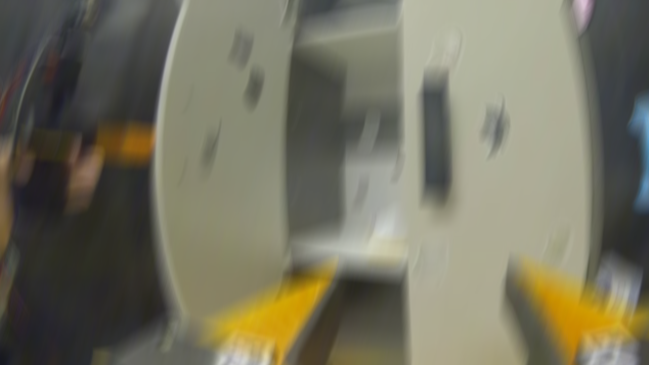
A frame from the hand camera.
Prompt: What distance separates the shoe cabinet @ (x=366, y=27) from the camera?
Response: 53.0 cm

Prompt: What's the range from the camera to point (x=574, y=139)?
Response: 32.8 cm

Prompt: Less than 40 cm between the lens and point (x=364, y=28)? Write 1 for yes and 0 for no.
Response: 0

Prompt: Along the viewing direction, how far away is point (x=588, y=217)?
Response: 32.8 cm

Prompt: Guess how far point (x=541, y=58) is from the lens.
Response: 33.2 cm

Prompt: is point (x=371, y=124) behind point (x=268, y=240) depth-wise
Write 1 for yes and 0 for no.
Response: 1

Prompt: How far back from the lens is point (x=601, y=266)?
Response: 49.2 cm

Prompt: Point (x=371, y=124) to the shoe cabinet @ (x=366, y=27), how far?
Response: 32.3 cm

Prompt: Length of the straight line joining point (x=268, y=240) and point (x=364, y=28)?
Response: 45.5 cm

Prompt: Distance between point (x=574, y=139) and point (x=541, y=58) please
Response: 13.4 cm

